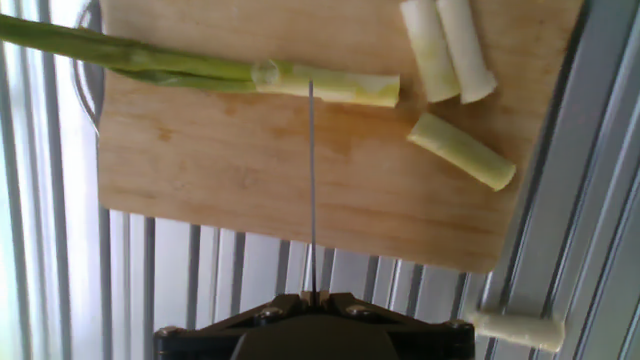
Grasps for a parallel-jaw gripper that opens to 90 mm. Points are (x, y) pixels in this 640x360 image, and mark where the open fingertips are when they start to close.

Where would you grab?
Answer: [[443, 172], [479, 122]]

